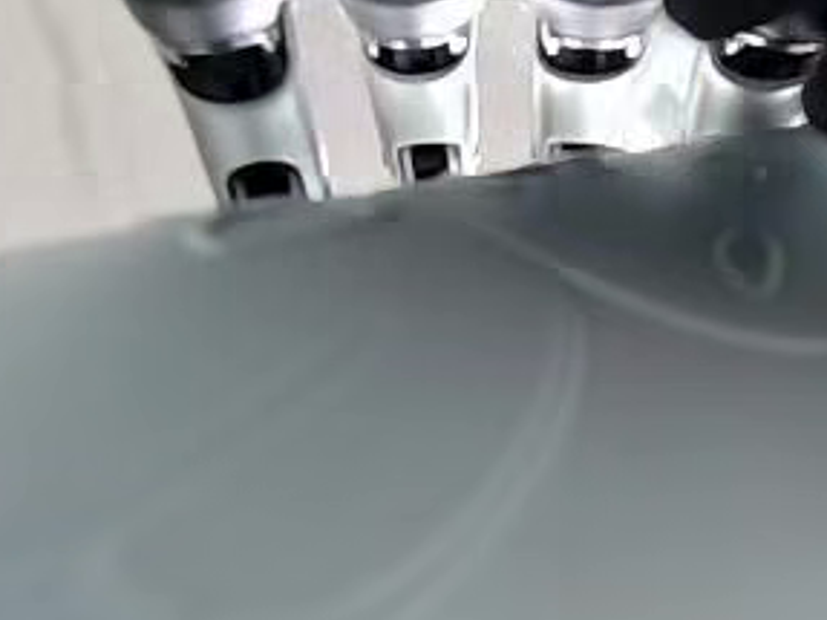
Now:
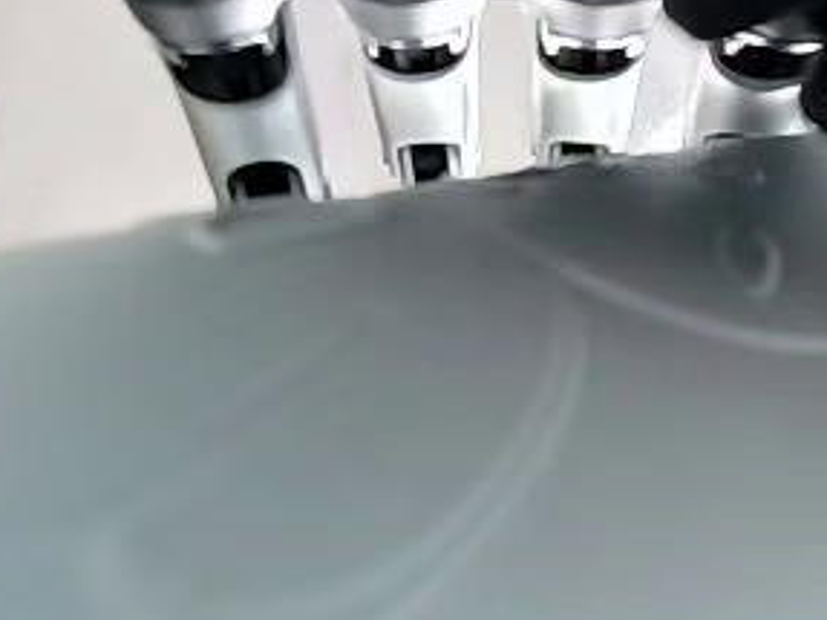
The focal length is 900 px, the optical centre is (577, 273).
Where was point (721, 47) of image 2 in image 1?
on the gripper
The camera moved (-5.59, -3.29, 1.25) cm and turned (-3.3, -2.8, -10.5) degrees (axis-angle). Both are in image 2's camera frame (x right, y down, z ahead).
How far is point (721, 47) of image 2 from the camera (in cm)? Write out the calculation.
Match in image 1: it moves with the camera, so can't triangulate
Depth by eye: about 10.7 cm
